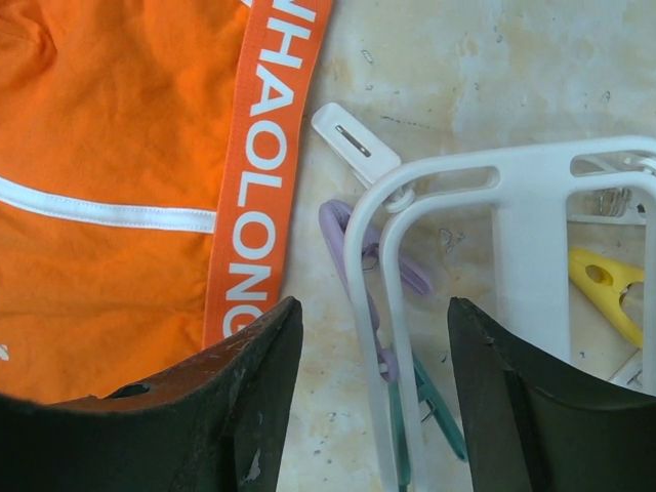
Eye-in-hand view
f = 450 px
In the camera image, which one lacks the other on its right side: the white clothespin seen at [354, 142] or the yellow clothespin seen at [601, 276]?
The yellow clothespin
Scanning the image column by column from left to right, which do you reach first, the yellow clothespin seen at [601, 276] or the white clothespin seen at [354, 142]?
The white clothespin
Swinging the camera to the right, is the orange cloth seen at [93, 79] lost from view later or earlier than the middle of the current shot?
Earlier
